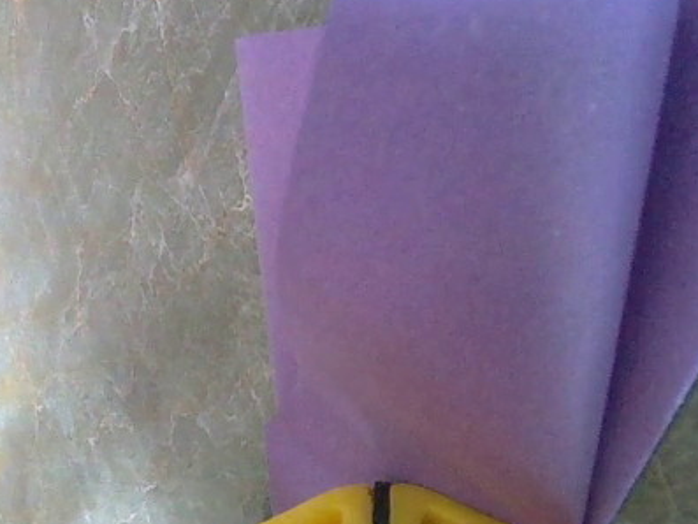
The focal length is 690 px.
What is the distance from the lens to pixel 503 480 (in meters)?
0.077

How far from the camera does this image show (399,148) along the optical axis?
0.080 meters

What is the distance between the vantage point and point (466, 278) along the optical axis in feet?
0.249

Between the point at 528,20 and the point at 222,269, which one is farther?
the point at 222,269

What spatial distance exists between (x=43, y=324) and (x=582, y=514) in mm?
206

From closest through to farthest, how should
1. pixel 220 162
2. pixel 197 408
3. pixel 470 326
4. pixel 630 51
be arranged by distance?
1. pixel 630 51
2. pixel 470 326
3. pixel 220 162
4. pixel 197 408

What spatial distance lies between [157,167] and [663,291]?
10.5 centimetres

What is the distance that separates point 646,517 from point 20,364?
10.25 inches

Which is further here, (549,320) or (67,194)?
(67,194)

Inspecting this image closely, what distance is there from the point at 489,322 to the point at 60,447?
0.215 meters

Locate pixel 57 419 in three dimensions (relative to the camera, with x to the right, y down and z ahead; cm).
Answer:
(-10.1, 5.5, 24.3)

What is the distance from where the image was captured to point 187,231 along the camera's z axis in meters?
0.134

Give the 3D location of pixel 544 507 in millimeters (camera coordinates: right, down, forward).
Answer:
(21, 27, 74)

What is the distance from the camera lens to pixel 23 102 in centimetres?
20.5

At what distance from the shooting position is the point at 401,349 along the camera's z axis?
3.42 inches

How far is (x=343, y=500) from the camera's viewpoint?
0.278 feet

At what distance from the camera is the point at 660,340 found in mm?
60

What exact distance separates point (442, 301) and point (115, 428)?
14.1 cm

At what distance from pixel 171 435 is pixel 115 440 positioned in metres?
0.043

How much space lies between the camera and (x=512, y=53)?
64 millimetres

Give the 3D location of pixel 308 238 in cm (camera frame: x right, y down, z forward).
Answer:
(-0.6, -0.3, 9.9)

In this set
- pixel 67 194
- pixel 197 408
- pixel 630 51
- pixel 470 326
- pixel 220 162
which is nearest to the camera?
pixel 630 51

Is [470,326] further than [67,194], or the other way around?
[67,194]
